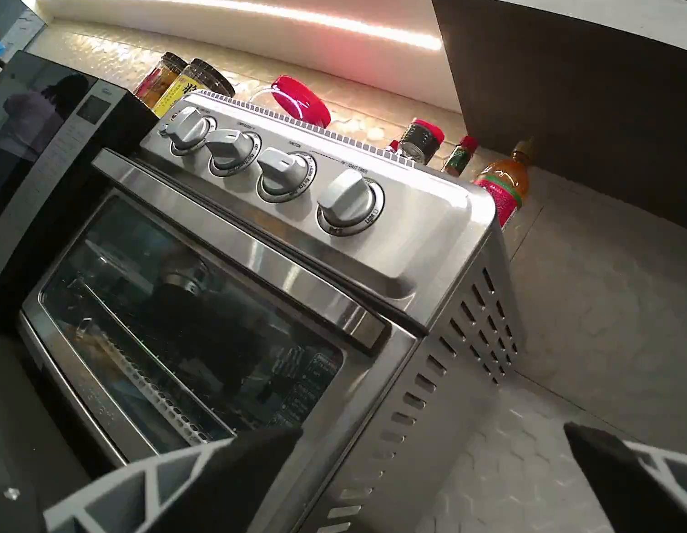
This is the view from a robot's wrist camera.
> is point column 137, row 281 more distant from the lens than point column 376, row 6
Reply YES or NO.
NO
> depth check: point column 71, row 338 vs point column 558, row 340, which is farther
point column 558, row 340
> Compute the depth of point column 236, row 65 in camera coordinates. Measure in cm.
115.3
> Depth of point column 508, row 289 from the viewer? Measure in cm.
37.6
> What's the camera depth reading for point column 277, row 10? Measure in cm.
88.6
